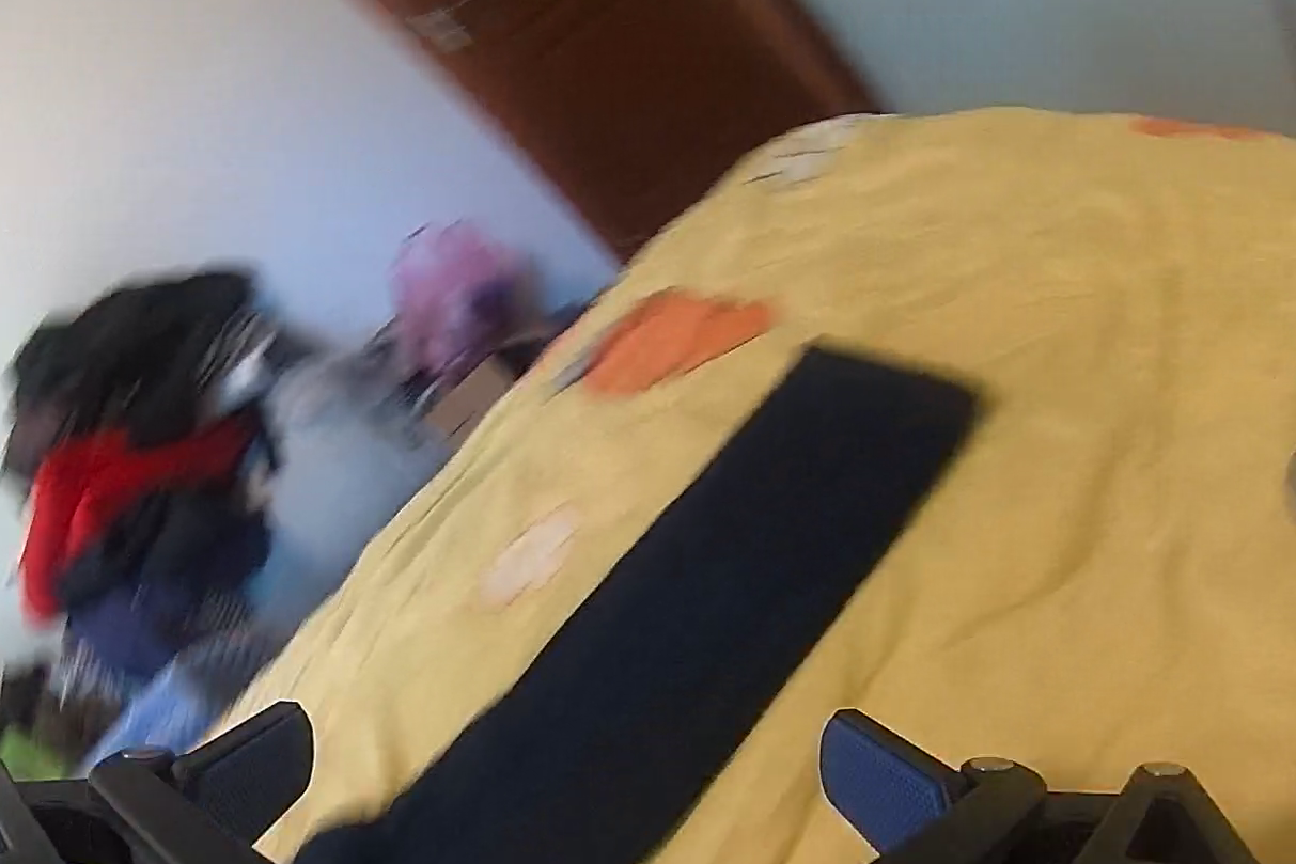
- Check whether the width of the pink bag located at (459,289) is under 56 cm. True or false?
- True.
- Between the pink bag located at (459,289) and the garment located at (91,477), which is further from where the shot was taken?
- The pink bag.
